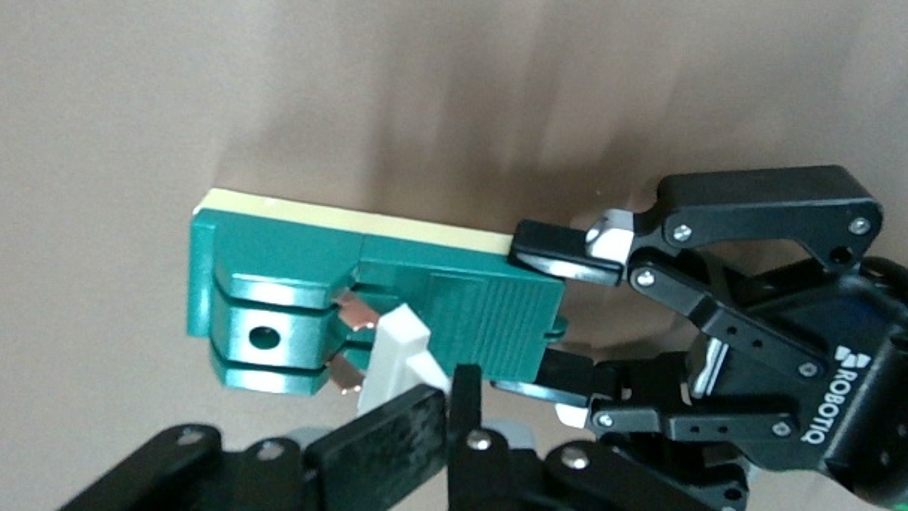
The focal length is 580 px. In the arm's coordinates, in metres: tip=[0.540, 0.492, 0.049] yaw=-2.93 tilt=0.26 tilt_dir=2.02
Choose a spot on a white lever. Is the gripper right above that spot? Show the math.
White lever: at (400, 354)
Where the gripper would land: (442, 348)
Offset right in the picture ≈ -0.010 m
Offset up in the picture ≈ 0.024 m
Picture right, in the arm's axes = (cos(yaw), sin(yaw)) = (cos(-2.93), sin(-2.93)) = (-0.978, -0.210)
Picture up, in the arm's axes = (-sin(yaw), cos(yaw)) = (0.210, -0.978)
Move = offset right × picture right + offset up × picture up = -0.010 × (-0.978, -0.210) + 0.024 × (0.210, -0.978) = (0.015, -0.021) m
Goal = tip + move = (0.540, 0.492) + (0.015, -0.021) = (0.555, 0.471) m
Length of the move = √(0.015² + (-0.021)²) = 0.026 m
Lined up (within 0.02 m)? 0.026 ≥ 0.02, so no
